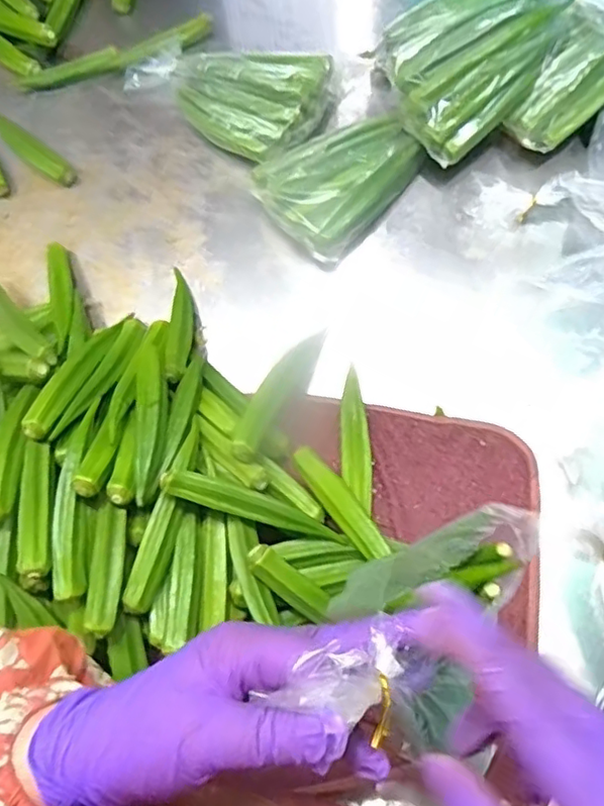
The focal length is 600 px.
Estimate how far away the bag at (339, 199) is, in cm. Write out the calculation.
Edges: (280, 229), (398, 118)
True span ≈ 15.3 cm
Span in pixels = √((398 - 280)² + (229 - 118)²) = 162 px
Distance from the camera = focal length · true span / span in pixels = 600 · 15.3 / 162 = 56.7 cm
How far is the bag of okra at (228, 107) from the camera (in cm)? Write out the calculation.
Edges: (125, 87), (331, 87)
True span ≈ 21.3 cm
Span in pixels = 331 - 125 = 206 px
Distance from the camera = focal length · true span / span in pixels = 600 · 21.3 / 206 = 62.0 cm
